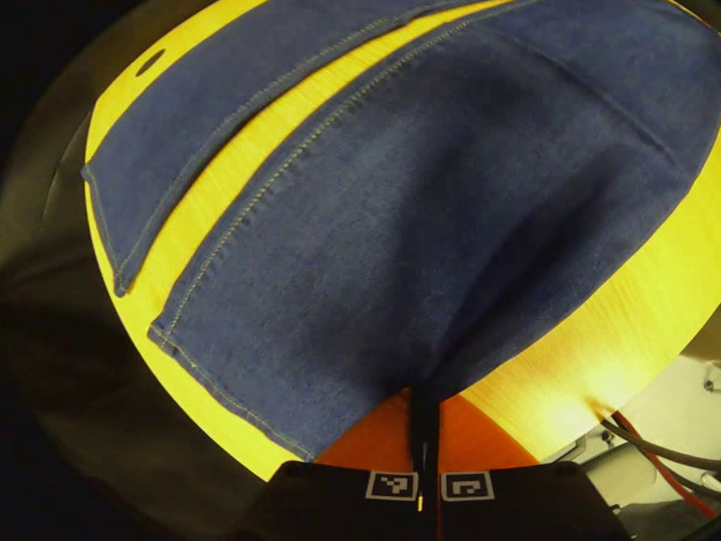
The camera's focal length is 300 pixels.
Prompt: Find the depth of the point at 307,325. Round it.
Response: around 7 inches

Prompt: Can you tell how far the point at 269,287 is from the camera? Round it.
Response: around 7 inches

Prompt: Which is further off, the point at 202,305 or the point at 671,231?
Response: the point at 202,305

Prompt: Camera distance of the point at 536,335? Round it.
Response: around 5 inches

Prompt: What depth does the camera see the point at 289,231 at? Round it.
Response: around 7 inches

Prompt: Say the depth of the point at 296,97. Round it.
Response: around 6 inches

